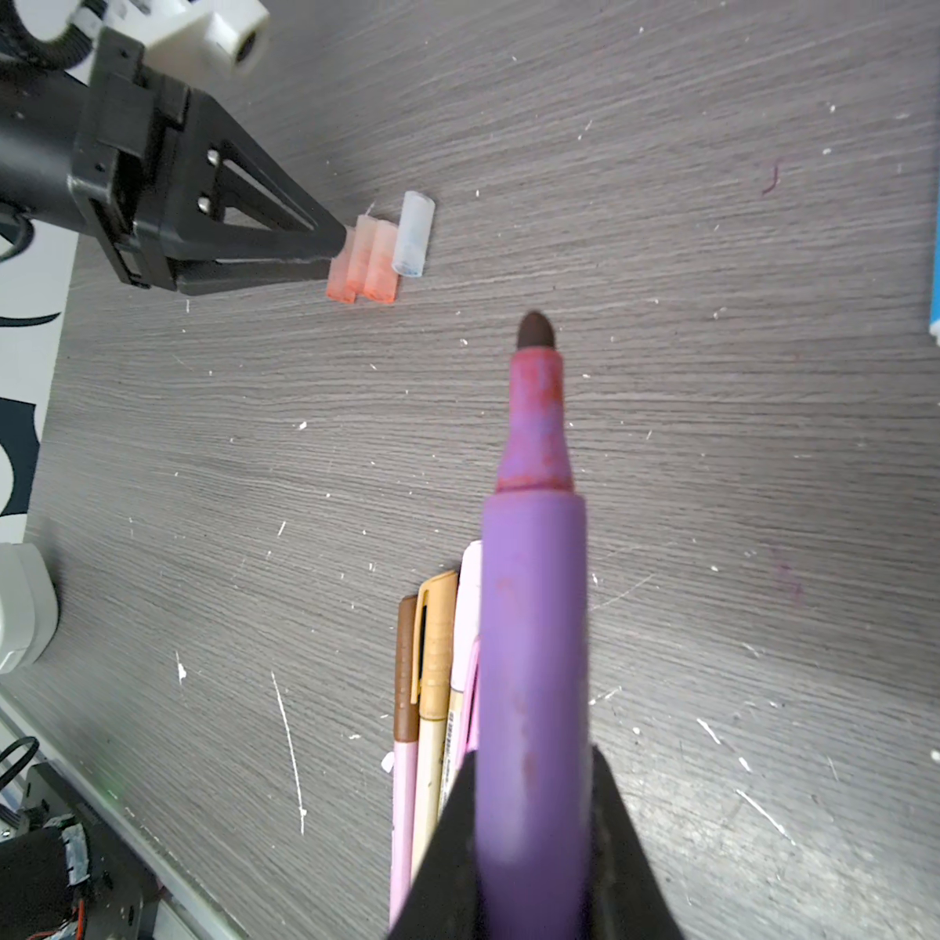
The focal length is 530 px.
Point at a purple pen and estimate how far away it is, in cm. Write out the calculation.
Location: (547, 873)
Edge pixels: (480, 625), (586, 625)
Apparent size = 586 − 480 = 106 px
Actual size ≈ 1.3 cm
Distance from the camera = focal length × actual size / apparent size = 530 × 1.3 / 106 = 6.5 cm
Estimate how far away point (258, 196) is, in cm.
27.9
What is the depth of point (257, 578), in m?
0.315
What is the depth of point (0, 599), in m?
0.424
